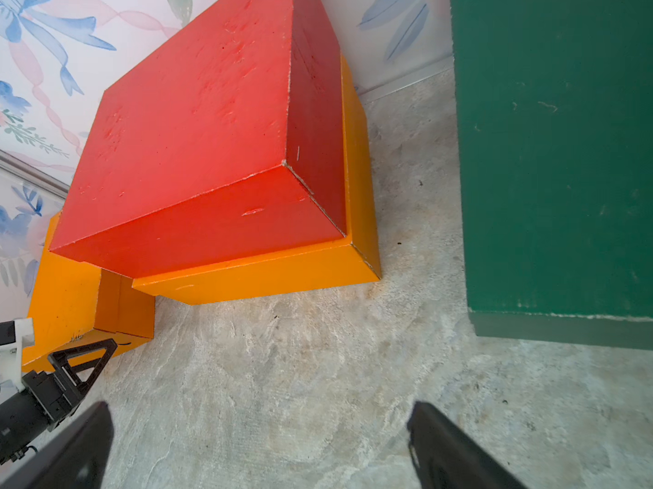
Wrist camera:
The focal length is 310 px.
What depth does the camera see the point at 633,106 at, in metres? Tell me briefly.
0.248 meters.

Please report the distance between the lens and the point at 315,401. Measure in metres. Tell me briefly.
0.373 meters from the camera.

What is the depth value of the point at 201,287, in metres? Tell me briefly.
About 0.414 meters.

What's the distance from my viewpoint to the point at 582,344, in metres? Answer in a sentence.
I'd say 0.308 meters.

What's the depth to the point at 129,102, in metres? Tell me briefly.
Approximately 0.350 meters.

How far into the scene is the point at 399,336, counting from the camera, in metres? Tell me briefly.
About 0.366 meters from the camera.

